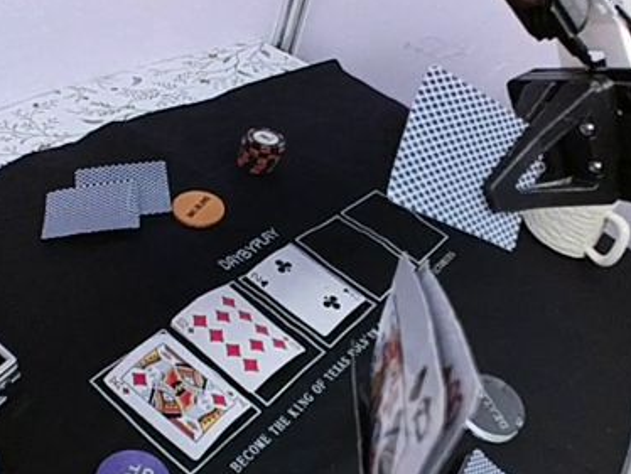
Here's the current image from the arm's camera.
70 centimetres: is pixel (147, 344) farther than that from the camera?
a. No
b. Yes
a.
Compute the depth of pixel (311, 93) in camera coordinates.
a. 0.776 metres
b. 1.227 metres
a.
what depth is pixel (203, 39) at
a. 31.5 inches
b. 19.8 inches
a.
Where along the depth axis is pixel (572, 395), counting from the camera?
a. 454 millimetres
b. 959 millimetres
a.
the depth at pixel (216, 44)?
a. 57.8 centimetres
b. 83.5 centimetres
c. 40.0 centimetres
b.
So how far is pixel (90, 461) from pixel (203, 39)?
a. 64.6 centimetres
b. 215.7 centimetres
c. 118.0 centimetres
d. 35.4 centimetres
a.
